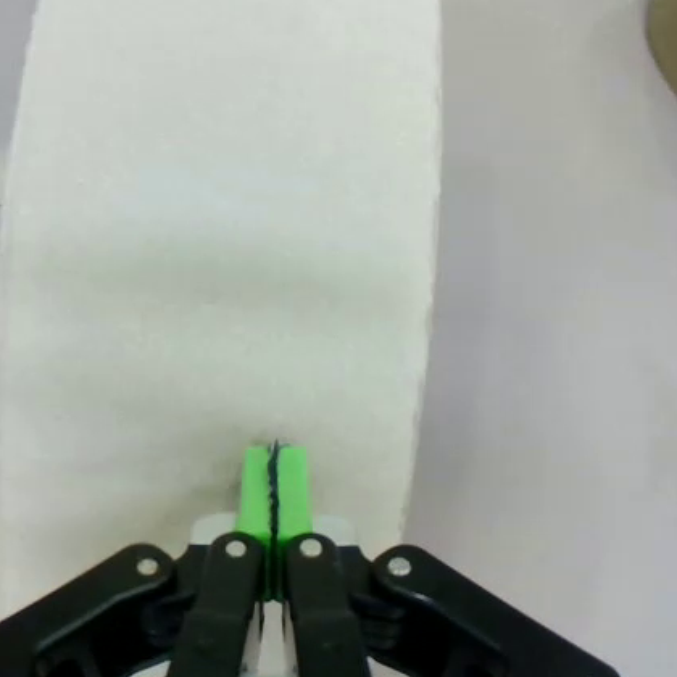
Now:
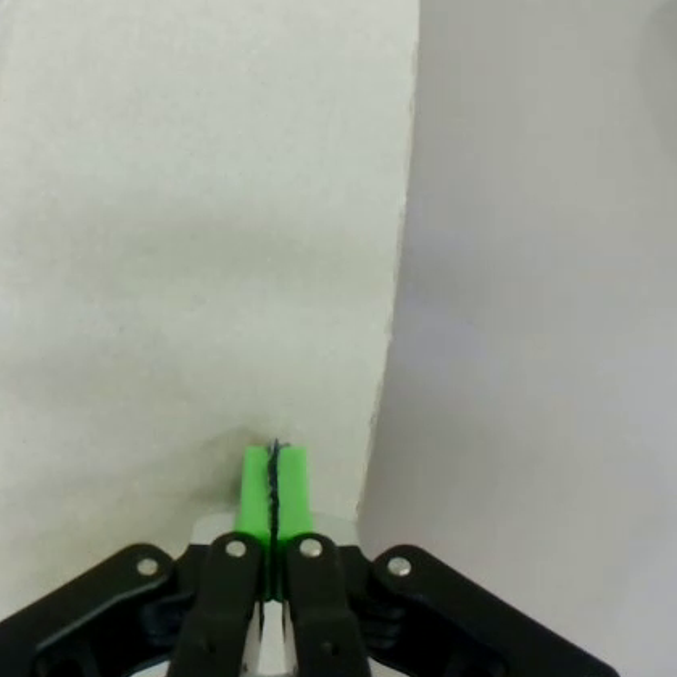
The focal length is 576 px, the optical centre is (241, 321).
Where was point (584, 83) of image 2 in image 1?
[533, 97]
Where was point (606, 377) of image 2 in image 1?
[567, 360]
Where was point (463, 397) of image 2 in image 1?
[436, 382]
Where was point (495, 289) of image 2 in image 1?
[459, 285]
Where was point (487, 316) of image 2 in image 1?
[453, 309]
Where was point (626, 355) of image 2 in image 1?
[584, 339]
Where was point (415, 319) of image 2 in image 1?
hidden
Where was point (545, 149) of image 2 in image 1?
[499, 159]
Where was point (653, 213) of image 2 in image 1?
[602, 210]
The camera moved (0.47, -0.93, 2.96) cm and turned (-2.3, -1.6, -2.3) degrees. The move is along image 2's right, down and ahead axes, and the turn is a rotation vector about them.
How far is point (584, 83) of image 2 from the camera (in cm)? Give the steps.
In image 1: (533, 97)
Lens distortion: too large to triangulate
Estimated depth ~ 20.9 cm
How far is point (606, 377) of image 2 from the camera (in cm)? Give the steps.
In image 1: (567, 360)
Lens distortion: too large to triangulate
Estimated depth ~ 21.8 cm
